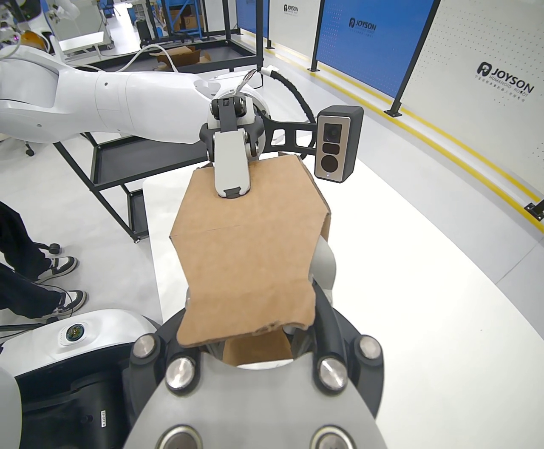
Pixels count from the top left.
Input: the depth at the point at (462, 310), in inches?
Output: 13.5
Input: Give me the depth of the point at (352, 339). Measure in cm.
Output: 7.0
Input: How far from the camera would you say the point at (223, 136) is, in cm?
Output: 14.3
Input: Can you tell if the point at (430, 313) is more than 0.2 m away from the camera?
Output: yes
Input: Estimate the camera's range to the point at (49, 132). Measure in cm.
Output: 26.8
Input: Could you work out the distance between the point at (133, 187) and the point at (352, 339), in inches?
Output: 55.2
